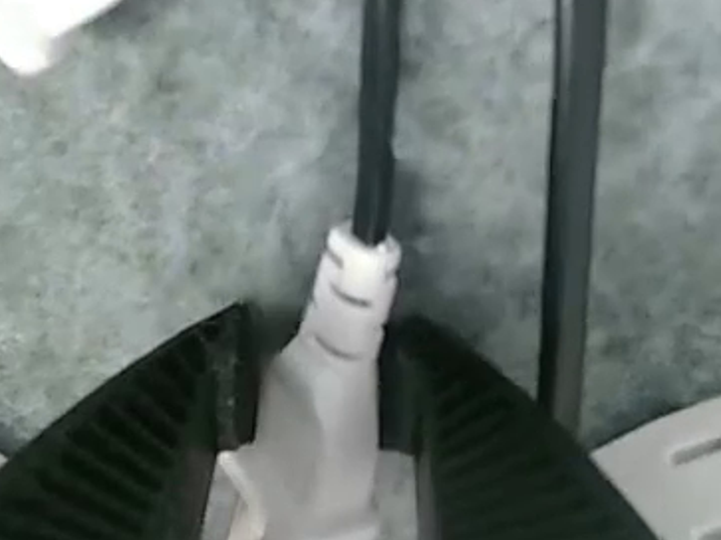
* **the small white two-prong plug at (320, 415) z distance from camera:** 12 centimetres
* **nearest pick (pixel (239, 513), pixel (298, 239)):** pixel (298, 239)
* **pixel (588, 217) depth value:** 10 centimetres
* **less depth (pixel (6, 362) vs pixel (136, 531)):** pixel (136, 531)
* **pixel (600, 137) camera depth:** 10 centimetres
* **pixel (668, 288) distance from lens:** 11 centimetres
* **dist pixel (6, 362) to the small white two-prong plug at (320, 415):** 5 centimetres
